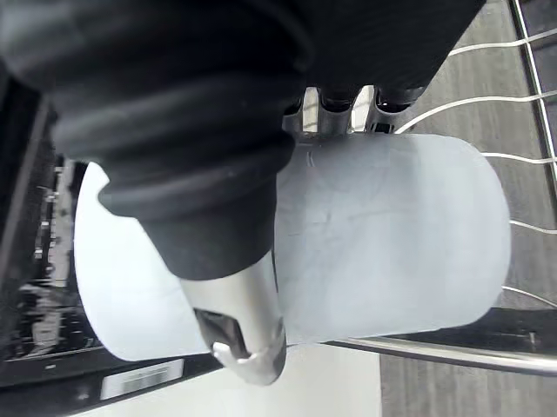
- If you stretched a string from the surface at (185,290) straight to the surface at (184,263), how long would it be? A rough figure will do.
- That's roughly 9 mm.
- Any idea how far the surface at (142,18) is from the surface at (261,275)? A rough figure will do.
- I get 60 mm.
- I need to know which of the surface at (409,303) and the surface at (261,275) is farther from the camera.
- I think the surface at (409,303).
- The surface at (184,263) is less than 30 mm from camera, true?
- No.
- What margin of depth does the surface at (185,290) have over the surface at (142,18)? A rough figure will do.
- by 30 mm
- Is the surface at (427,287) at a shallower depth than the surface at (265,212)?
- No.
